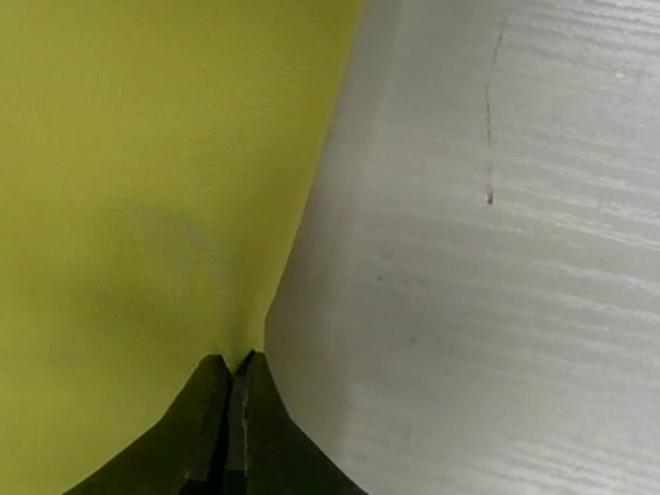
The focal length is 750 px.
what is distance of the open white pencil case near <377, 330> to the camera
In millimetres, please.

The camera can't see the open white pencil case from here.

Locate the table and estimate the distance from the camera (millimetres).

<602, 194>, 169 mm

